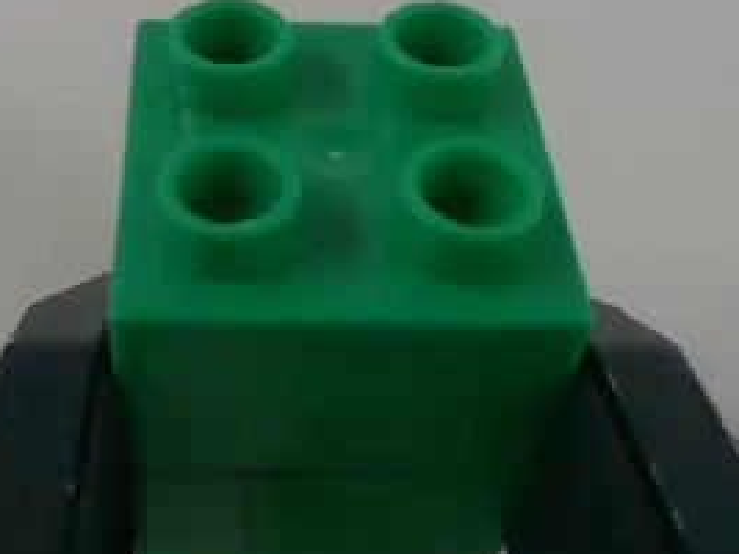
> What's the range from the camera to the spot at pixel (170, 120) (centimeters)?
8.4
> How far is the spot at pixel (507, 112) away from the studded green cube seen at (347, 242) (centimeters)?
2.0
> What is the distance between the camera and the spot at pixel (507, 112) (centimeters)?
8.8
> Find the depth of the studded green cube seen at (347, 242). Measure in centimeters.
7.7
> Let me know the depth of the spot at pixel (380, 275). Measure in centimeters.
7.5
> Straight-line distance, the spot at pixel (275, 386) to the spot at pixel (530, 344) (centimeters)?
1.7
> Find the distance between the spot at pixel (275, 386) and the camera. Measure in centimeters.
7.6
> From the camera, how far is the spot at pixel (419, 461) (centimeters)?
8.4
